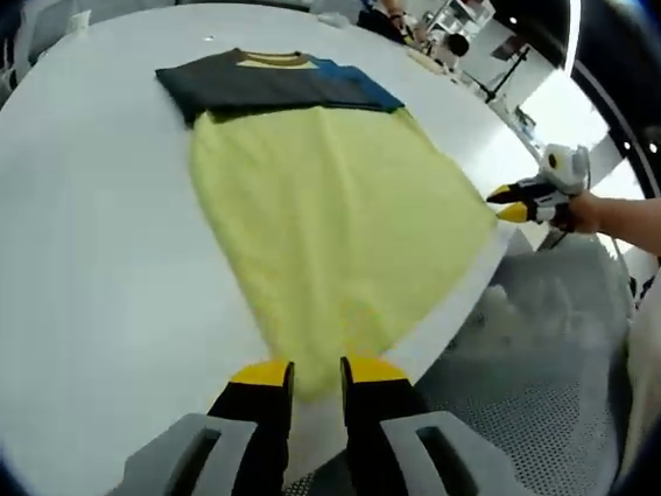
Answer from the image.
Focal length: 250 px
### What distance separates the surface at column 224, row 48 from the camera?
roughly 28.4 centimetres

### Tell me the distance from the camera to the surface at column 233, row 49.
roughly 27.4 centimetres

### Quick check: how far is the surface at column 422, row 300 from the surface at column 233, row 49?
roughly 42.9 centimetres

